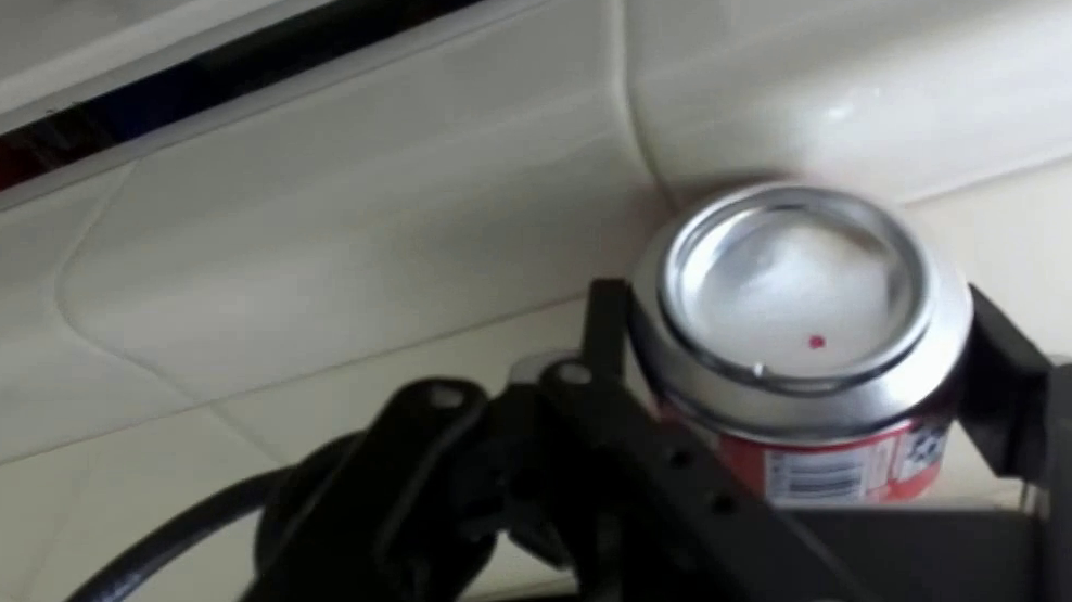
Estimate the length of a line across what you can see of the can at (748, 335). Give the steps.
Physical span ~ 5.9 cm
Endpoints: (630, 313), (958, 376)
Apparent span = sqrt((958 - 630)**2 + (376 - 313)**2) = 334 px
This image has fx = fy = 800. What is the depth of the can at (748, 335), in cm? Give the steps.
Distance from the camera = focal length * physical span / apparent span = 800 * 5.9 / 334 = 14.1 cm
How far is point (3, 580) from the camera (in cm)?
30.5
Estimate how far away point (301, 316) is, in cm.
20.4
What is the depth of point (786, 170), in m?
0.174
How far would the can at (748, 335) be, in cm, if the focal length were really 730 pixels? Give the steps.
Distance from the camera = focal length * physical span / apparent span = 730 * 5.9 / 334 = 12.9 cm
